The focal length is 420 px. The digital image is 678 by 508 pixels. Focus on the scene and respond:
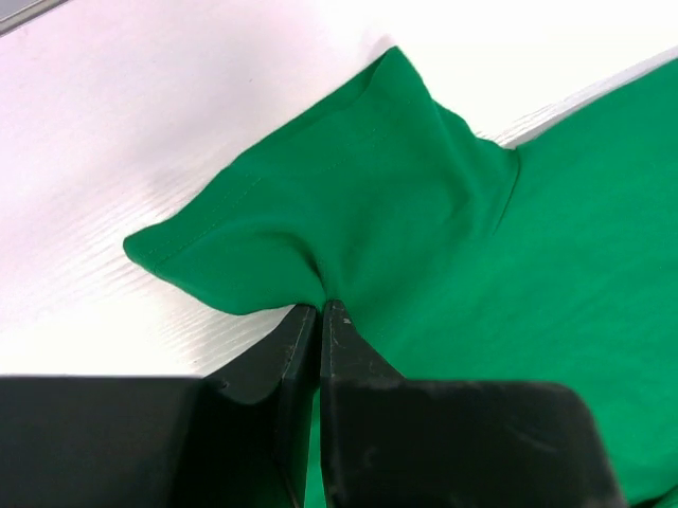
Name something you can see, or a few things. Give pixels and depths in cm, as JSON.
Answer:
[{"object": "sleeve", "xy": [318, 201], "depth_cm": 19.0}]

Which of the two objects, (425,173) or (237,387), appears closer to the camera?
(237,387)

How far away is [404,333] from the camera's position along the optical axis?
203mm

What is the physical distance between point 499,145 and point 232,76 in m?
0.137

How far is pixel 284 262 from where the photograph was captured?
18.6 cm

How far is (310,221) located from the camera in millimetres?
188

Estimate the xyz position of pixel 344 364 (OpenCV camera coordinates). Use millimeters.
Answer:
(2, 22, 86)

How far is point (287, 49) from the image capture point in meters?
0.195

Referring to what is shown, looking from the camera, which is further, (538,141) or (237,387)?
(538,141)

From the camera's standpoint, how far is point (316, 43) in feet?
0.642

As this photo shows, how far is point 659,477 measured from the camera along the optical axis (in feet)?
0.773

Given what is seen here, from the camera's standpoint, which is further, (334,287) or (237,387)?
(334,287)

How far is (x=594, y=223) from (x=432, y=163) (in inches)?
3.83

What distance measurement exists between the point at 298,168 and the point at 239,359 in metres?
0.118

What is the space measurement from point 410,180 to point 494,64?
78mm

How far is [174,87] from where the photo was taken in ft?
0.627

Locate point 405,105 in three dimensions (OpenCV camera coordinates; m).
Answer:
(0.032, -0.070, 0.187)

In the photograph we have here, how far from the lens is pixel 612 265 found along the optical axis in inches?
8.62
